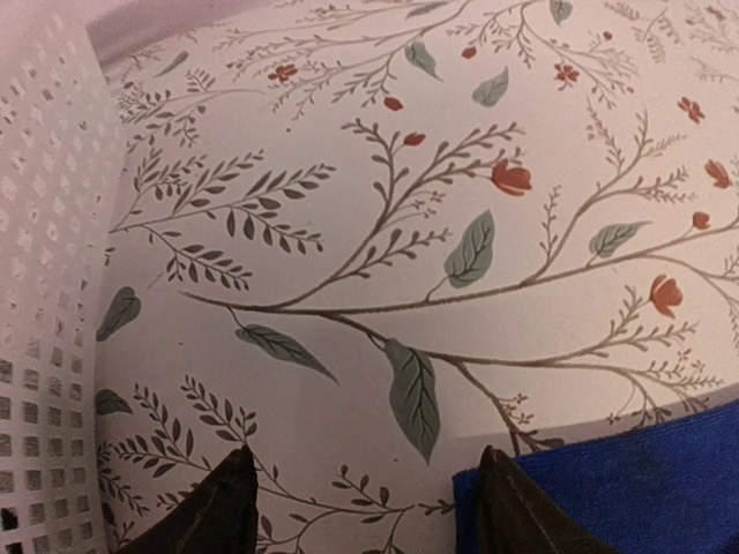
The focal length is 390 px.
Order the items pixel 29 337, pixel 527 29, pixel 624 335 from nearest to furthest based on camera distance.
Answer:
pixel 29 337, pixel 624 335, pixel 527 29

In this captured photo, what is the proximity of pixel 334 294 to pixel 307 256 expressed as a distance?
0.02 m

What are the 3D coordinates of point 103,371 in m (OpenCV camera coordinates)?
(-0.114, 0.043, 0.141)

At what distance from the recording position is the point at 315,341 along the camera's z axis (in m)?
0.13

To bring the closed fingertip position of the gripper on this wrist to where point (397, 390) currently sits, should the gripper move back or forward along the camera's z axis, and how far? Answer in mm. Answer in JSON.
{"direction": "forward", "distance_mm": 27}

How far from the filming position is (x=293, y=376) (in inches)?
5.03

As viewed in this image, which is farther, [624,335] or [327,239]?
[327,239]

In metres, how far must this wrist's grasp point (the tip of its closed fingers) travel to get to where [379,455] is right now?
0.02

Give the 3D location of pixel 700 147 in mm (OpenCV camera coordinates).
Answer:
(157, -58, 132)

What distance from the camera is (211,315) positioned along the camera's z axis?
14.1 cm

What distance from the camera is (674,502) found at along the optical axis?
8.5 centimetres

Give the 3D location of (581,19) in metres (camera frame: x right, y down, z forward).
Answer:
(0.124, -0.146, 0.171)

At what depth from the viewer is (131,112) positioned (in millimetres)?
202

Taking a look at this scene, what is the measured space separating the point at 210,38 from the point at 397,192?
0.18m

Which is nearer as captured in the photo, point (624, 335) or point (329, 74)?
point (624, 335)

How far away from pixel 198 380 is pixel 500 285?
0.371ft

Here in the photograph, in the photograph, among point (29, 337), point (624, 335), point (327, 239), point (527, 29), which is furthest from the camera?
point (527, 29)

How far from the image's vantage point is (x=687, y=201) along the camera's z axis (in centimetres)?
12.5

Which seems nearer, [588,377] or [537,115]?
[588,377]

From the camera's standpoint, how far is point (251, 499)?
90mm

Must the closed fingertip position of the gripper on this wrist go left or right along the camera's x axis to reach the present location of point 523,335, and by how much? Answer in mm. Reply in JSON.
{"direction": "right", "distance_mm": 51}

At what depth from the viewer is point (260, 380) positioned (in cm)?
12.9

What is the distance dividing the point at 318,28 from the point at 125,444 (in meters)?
0.23

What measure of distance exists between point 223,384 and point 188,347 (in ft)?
0.07

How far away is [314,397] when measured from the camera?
12.4 centimetres

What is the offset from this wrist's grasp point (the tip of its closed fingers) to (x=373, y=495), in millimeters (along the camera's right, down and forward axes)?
(2, 18, 16)

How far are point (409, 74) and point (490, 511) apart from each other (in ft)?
0.58
